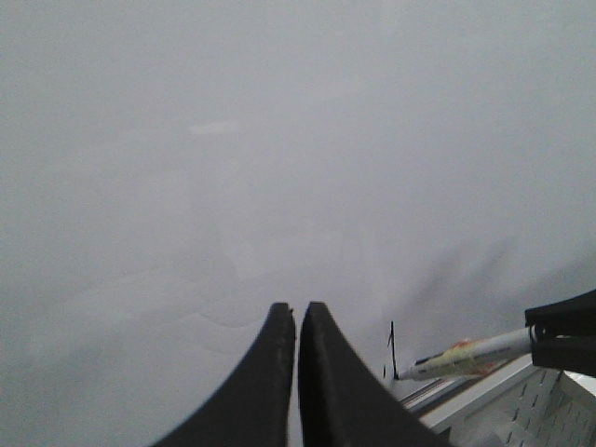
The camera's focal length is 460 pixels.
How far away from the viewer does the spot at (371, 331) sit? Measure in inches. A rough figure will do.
13 in.
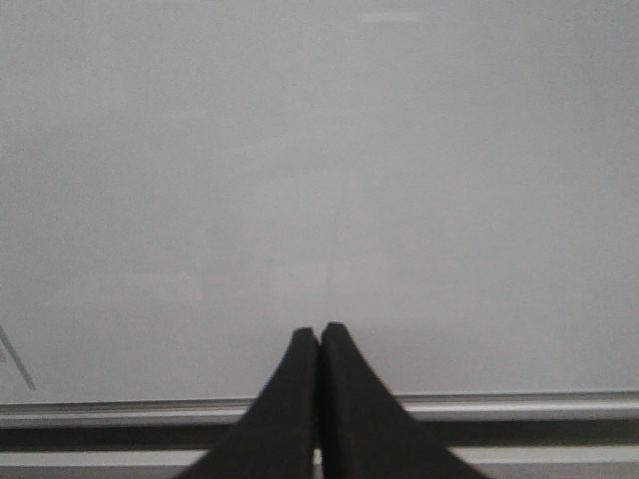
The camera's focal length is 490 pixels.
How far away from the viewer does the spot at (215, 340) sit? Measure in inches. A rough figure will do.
13 in.
